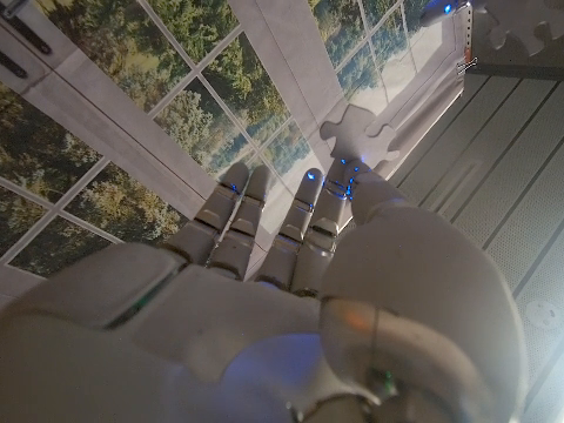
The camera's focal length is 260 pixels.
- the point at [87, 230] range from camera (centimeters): 52
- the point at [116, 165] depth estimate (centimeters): 50
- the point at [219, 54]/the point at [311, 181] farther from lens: point at [219, 54]
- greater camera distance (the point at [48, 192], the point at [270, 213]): point at [270, 213]
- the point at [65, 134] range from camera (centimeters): 45
